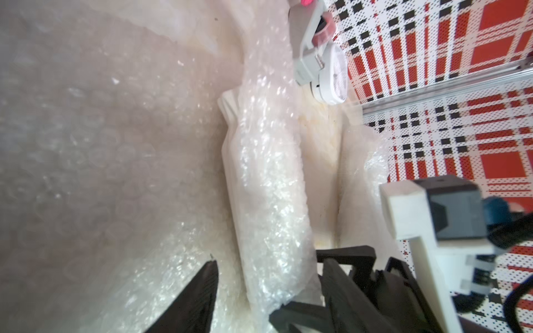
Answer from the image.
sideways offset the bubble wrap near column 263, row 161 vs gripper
Left 0.3cm.
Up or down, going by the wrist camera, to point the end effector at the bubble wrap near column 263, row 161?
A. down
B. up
B.
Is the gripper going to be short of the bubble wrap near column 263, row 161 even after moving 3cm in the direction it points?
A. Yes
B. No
A.
